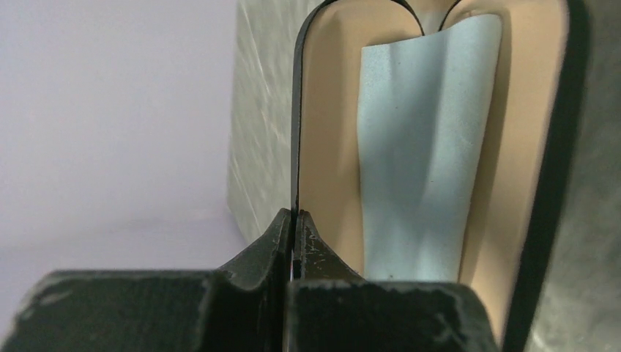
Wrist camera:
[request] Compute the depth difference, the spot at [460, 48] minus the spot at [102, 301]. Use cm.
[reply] Looks like 8.1 cm.
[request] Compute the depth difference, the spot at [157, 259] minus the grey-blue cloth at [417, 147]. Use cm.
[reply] Looks like 46.4 cm.
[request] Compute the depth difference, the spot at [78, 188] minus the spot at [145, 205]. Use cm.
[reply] Looks like -8.6 cm.
